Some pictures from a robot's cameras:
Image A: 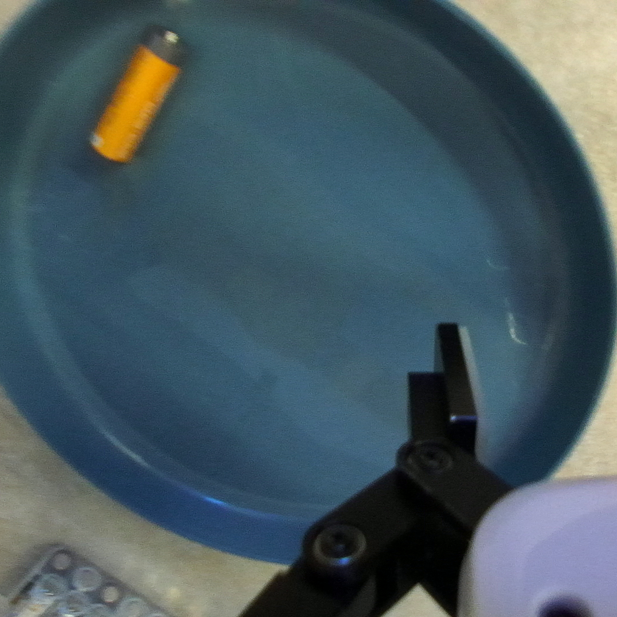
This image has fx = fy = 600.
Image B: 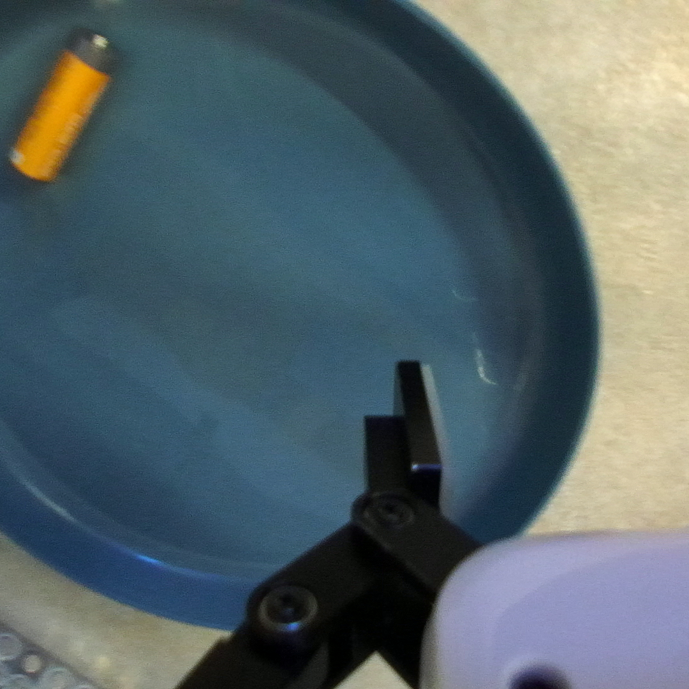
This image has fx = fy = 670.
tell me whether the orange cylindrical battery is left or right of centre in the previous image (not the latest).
Left.
